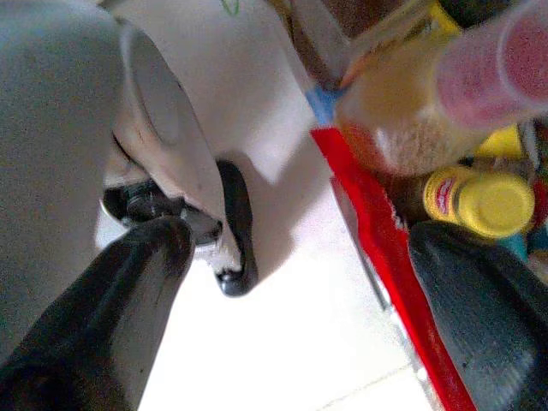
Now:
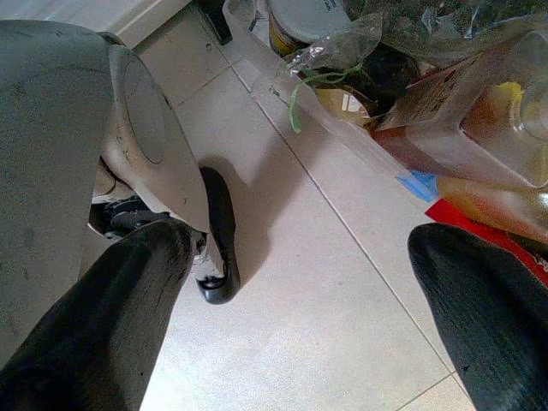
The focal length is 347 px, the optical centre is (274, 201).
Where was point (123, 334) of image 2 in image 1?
on the gripper
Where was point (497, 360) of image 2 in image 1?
on the gripper
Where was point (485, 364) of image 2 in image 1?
on the gripper
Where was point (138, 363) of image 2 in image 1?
on the gripper
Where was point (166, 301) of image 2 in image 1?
on the gripper
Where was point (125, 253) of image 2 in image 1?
on the gripper
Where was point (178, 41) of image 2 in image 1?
out of view
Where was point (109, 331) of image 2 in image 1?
on the gripper
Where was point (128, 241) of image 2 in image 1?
on the gripper
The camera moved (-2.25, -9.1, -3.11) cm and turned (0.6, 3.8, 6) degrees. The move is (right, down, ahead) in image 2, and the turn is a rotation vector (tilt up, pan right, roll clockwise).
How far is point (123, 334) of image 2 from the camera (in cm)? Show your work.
In image 1: it moves with the camera, so can't triangulate
Depth by eye ≈ 6.4 cm
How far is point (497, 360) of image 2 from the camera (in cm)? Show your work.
In image 1: it moves with the camera, so can't triangulate
Depth by eye ≈ 6.5 cm
